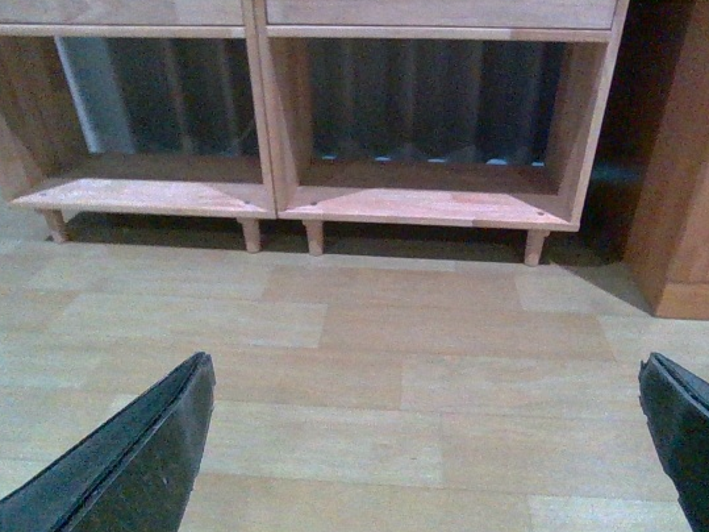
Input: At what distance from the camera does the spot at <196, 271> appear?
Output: 1088 millimetres
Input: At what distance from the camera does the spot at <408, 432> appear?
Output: 739 millimetres
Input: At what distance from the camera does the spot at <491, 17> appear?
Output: 805 millimetres
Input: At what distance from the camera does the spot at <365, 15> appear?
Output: 835 millimetres
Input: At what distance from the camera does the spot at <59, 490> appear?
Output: 68 millimetres
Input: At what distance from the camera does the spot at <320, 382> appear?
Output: 829 millimetres
